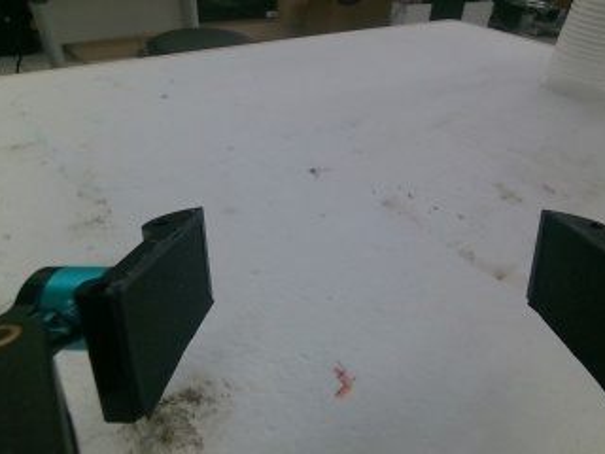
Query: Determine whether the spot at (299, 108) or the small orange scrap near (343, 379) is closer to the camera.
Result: the small orange scrap near (343, 379)
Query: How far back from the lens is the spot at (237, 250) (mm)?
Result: 191mm
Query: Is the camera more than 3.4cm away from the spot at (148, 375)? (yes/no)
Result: yes
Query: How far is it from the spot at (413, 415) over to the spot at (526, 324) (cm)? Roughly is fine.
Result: 7cm
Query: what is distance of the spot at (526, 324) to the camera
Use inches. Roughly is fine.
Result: 6in
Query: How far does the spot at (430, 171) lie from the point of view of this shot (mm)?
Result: 254mm
